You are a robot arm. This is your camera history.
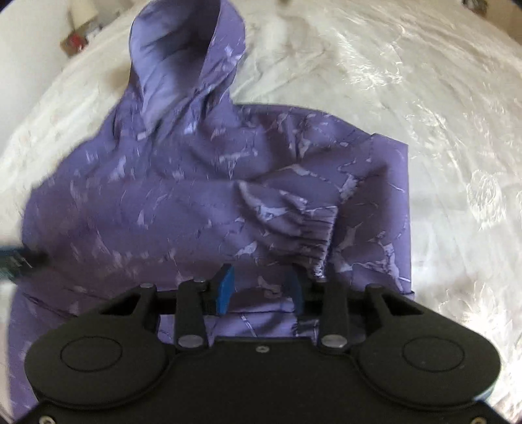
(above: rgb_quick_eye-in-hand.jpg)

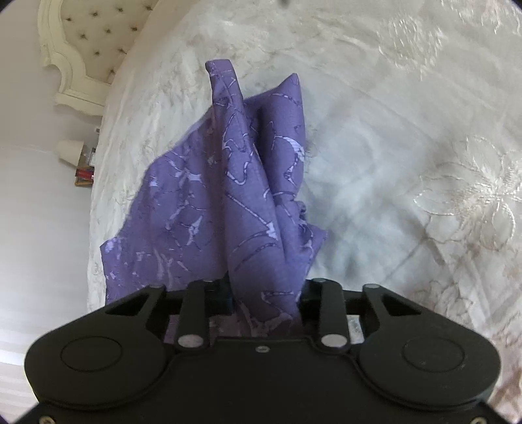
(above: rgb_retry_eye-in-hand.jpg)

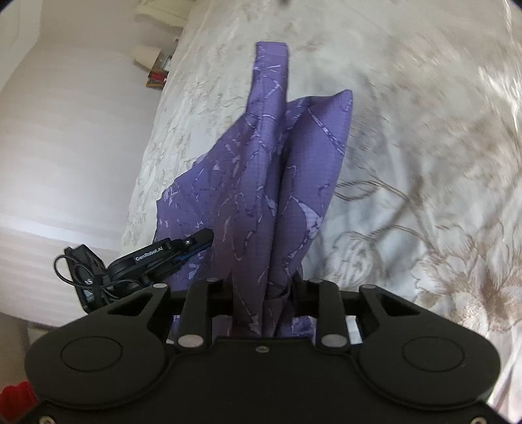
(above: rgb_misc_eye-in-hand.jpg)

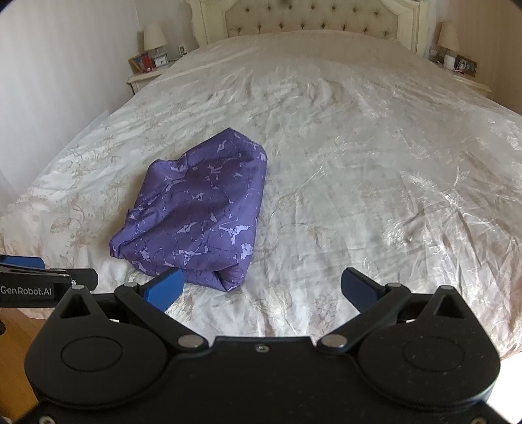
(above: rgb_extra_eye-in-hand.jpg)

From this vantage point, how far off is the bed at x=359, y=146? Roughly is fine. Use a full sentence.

The distance between the lens and the bed at x=359, y=146 is 48 cm.

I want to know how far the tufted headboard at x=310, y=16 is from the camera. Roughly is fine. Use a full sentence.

The estimated depth of the tufted headboard at x=310, y=16 from the camera is 121 cm.

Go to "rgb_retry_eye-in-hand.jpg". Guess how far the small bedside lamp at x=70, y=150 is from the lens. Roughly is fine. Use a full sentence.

As far as I can tell, the small bedside lamp at x=70, y=150 is 129 cm from the camera.

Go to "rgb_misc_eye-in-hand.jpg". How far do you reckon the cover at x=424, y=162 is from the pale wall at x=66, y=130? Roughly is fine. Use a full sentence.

The estimated distance from the pale wall at x=66, y=130 to the cover at x=424, y=162 is 193 cm.

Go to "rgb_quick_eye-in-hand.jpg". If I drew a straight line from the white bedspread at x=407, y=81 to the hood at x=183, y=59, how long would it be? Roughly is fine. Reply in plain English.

Straight-line distance, the white bedspread at x=407, y=81 to the hood at x=183, y=59: 33 cm.

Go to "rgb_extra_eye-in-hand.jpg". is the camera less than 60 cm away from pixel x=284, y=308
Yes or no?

yes

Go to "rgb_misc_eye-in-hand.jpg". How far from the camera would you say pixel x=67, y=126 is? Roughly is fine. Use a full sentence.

In camera coordinates, pixel x=67, y=126 has a depth of 120 cm.

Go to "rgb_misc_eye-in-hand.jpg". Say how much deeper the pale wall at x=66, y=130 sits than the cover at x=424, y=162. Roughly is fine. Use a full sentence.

The extra depth of the pale wall at x=66, y=130 over the cover at x=424, y=162 is 109 cm.

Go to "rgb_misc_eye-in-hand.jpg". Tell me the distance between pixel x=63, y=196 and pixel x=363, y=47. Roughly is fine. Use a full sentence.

Between pixel x=63, y=196 and pixel x=363, y=47, the distance is 179 cm.

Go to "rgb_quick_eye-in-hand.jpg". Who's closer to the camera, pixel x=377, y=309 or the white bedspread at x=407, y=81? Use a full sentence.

Depth-wise, of pixel x=377, y=309 and the white bedspread at x=407, y=81, the nearer is pixel x=377, y=309.

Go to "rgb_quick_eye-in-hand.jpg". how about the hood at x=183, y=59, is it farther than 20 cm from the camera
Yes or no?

yes

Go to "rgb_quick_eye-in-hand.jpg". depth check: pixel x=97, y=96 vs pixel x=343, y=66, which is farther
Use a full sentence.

Depth comparison of pixel x=97, y=96 and pixel x=343, y=66: the farther is pixel x=97, y=96.

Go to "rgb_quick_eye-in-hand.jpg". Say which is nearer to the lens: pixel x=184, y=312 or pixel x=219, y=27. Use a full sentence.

Pixel x=184, y=312 and pixel x=219, y=27 differ in depth, and the closer of them is pixel x=184, y=312.

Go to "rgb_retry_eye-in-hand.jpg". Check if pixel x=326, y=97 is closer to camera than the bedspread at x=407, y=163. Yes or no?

no

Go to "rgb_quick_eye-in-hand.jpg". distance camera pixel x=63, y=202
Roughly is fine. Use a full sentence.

The camera sees pixel x=63, y=202 at a depth of 20 cm.

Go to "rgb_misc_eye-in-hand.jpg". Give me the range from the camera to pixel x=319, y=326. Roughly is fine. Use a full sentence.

Along the camera's viewing axis, pixel x=319, y=326 is 6 cm out.

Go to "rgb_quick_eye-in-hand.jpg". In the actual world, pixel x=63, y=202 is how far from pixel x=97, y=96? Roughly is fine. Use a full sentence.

The Euclidean distance from pixel x=63, y=202 to pixel x=97, y=96 measures 27 cm.

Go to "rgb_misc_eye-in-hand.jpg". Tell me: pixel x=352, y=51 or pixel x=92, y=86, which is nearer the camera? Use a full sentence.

Between pixel x=352, y=51 and pixel x=92, y=86, the one that comes first in depth is pixel x=352, y=51.

